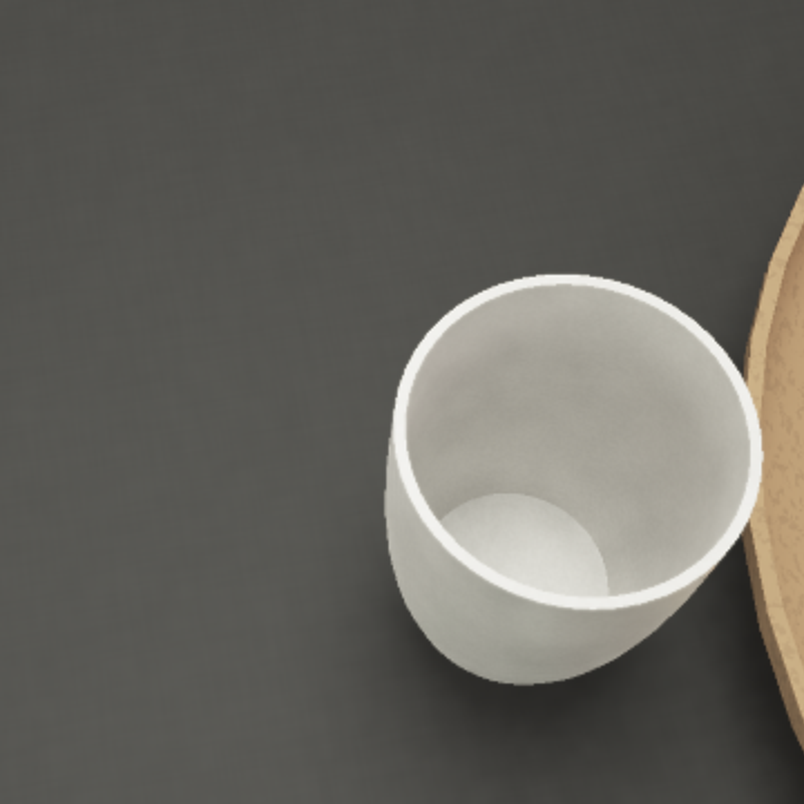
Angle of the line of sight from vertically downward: 26°
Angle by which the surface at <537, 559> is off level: 0°
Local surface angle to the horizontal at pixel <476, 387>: 86°
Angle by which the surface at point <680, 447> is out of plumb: 3°
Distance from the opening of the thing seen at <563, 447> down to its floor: 70 millimetres
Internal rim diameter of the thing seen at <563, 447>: 52 millimetres
